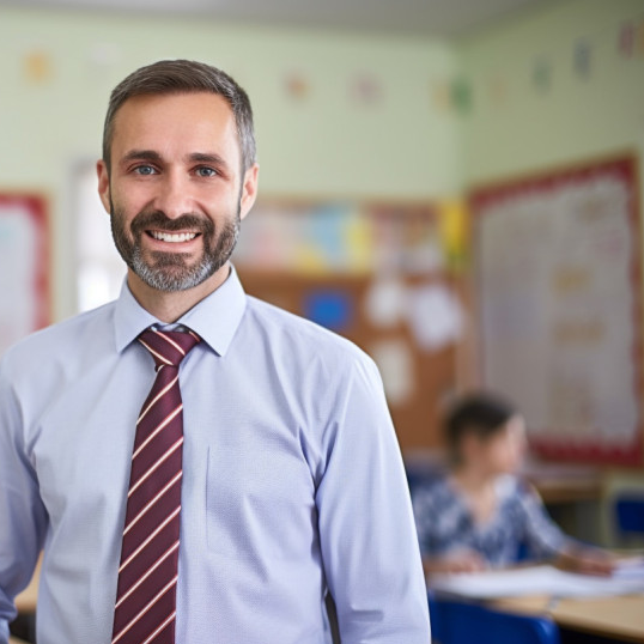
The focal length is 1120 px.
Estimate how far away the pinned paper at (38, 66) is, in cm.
583.6
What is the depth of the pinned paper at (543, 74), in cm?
577.3
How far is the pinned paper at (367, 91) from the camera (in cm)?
628.1
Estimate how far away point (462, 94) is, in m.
6.379
